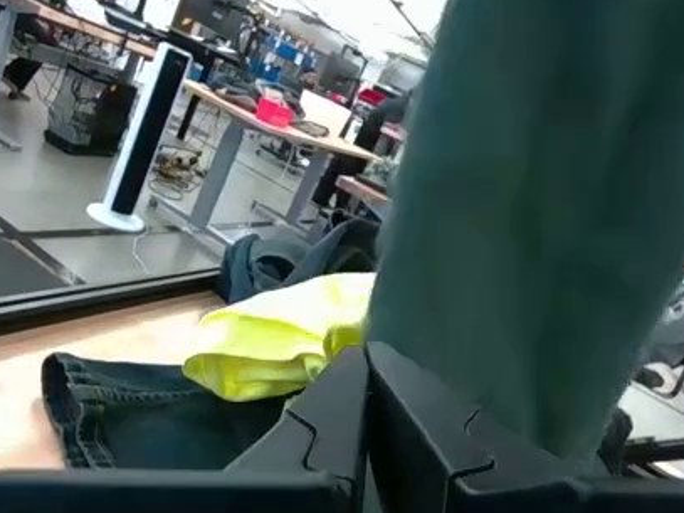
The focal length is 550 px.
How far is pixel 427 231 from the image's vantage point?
0.444ft

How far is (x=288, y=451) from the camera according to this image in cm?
6.3

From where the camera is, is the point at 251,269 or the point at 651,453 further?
the point at 651,453

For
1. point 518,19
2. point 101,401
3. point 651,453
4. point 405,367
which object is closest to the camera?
point 405,367

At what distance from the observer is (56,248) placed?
7.809 feet

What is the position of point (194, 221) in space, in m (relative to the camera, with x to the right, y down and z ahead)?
(-0.940, -0.223, 3.407)

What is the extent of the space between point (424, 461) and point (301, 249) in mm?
555

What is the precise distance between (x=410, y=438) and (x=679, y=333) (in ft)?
7.949

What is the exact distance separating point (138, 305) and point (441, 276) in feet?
1.520

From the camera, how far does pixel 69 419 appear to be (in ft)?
1.114

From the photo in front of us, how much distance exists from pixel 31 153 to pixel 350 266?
340.6 cm

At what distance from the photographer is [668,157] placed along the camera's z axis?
0.426 ft

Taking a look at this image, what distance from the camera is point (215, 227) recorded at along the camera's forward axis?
11.604 ft

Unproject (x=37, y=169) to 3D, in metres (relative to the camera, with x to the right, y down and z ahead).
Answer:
(-1.818, -0.523, 3.146)

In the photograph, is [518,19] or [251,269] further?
[251,269]

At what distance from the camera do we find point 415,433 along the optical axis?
0.229 feet

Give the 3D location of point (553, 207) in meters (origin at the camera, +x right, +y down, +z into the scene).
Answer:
(0.051, -0.012, 0.136)

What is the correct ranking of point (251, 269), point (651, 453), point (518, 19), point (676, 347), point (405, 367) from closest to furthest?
point (405, 367) → point (518, 19) → point (251, 269) → point (651, 453) → point (676, 347)

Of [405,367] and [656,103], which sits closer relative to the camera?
[405,367]

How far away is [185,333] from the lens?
1.738ft

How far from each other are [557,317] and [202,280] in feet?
1.743

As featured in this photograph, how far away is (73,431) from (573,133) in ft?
1.087

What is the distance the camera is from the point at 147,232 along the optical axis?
3036mm
